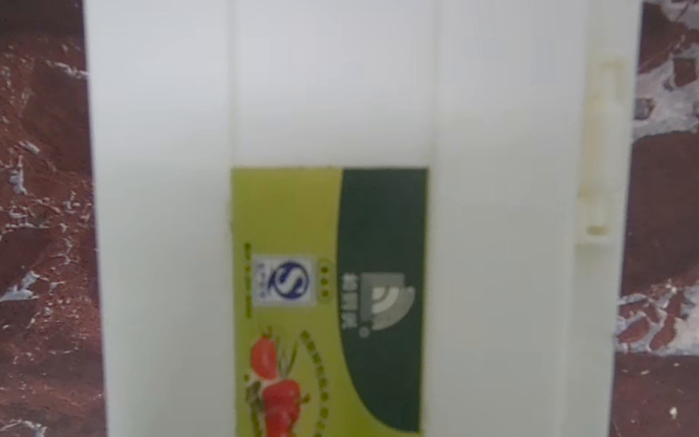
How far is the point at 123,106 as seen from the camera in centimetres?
7.8

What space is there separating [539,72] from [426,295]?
3.5 cm

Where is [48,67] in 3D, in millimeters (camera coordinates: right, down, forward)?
(-100, -45, 170)

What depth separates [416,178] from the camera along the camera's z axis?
7.8 cm

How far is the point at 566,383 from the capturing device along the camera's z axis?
0.080 meters

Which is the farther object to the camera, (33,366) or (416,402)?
(33,366)

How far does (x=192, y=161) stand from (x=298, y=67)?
20mm

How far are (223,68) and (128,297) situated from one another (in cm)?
3.6

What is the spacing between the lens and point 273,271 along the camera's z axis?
7.7 centimetres

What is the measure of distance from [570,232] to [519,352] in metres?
0.019

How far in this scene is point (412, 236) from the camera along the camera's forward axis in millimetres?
78

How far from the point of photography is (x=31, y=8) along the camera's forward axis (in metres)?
0.170

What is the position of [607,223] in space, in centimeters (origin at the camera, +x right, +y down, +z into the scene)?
(4.3, 0.1, 8.7)

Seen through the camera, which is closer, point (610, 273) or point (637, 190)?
point (610, 273)

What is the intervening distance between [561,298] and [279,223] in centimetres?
4.5

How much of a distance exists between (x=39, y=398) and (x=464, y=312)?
0.537ft

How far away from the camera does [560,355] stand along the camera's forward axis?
79 mm

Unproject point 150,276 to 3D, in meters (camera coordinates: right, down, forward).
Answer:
(-0.031, 0.009, 0.077)

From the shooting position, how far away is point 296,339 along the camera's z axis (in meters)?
0.077

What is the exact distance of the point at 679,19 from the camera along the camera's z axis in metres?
0.168
